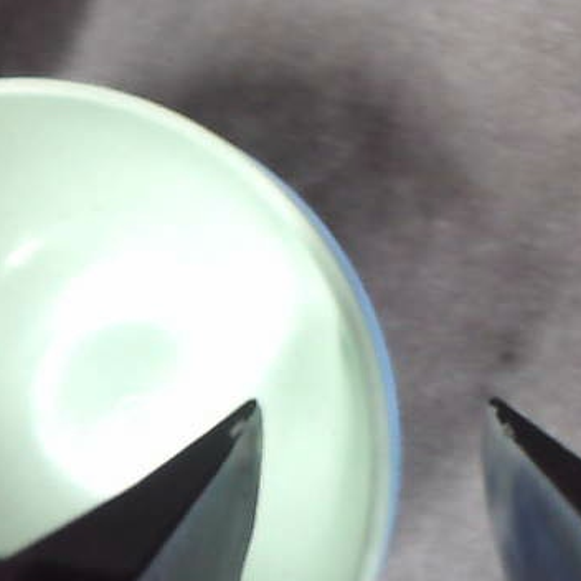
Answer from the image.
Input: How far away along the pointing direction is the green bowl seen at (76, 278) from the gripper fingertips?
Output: 2.5 inches.
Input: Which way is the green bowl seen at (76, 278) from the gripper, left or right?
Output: Hmm, left.
